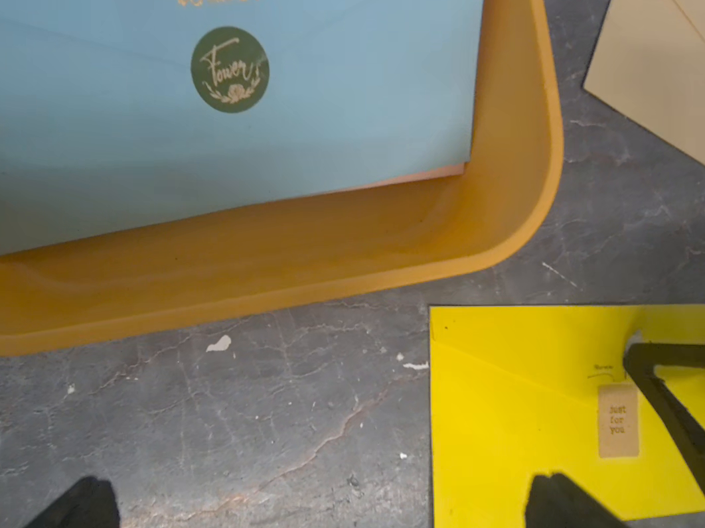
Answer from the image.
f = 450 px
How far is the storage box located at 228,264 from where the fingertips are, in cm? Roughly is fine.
13 centimetres

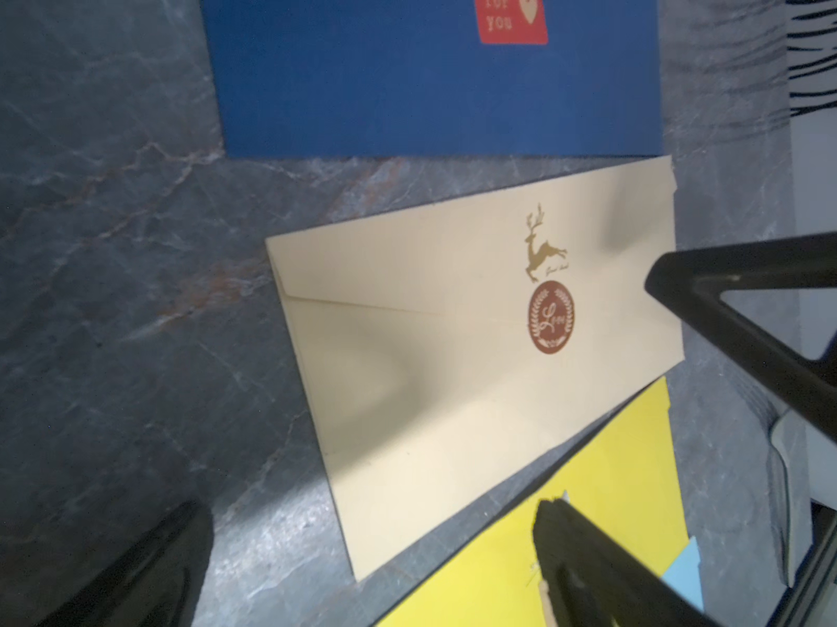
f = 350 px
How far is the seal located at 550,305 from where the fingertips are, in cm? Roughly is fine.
11 centimetres

